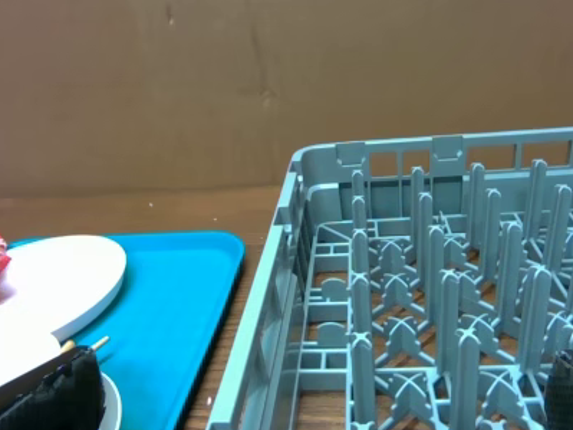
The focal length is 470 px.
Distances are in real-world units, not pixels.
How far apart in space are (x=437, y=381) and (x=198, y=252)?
0.295 meters

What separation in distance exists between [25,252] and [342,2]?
449 millimetres

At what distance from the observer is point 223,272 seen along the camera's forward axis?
47.2cm

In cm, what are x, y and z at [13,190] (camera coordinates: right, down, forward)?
(-41.2, -3.8, 73.4)

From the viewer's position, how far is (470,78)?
53.9cm

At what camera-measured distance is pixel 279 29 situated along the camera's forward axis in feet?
1.814

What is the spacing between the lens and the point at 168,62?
0.597 meters

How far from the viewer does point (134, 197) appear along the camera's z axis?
2.237ft

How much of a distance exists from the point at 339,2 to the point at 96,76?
33.0 centimetres

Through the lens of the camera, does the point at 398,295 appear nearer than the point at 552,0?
Yes

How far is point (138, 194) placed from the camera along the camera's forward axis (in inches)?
27.19

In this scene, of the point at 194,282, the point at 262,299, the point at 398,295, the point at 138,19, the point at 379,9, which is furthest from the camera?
the point at 138,19

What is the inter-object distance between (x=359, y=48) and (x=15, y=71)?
1.506 ft

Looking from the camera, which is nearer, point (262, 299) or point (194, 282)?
point (262, 299)

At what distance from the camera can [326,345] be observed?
0.336 m

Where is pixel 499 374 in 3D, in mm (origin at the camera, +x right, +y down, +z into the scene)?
(138, 104, 295)

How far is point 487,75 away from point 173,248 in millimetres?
416

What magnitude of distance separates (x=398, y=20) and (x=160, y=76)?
1.008ft

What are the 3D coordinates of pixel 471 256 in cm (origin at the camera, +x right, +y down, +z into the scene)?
(17.8, 4.0, 43.6)

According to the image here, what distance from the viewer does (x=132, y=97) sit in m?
0.628

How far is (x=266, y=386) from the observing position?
0.249m

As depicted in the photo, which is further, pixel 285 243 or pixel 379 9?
pixel 379 9

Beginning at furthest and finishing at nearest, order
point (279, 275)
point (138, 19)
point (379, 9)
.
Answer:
point (138, 19) > point (379, 9) > point (279, 275)
